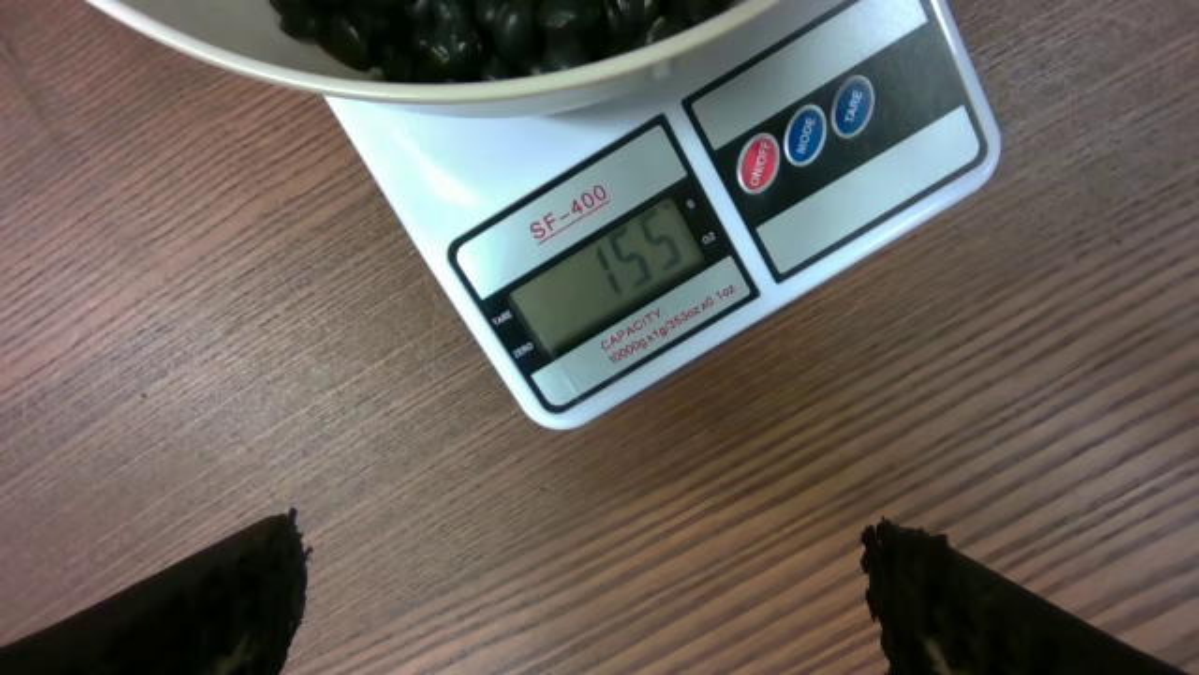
The estimated width of the display at pixel x=643, y=255 is 2.1 centimeters.
Taking depth into account, the scale at pixel x=626, y=224 and the display at pixel x=643, y=255 are 1.0 centimeters apart.
The length of the display at pixel x=643, y=255 is about 5.0 centimeters.
Seen from the camera, the display at pixel x=643, y=255 lies at a depth of 16.4 centimeters.
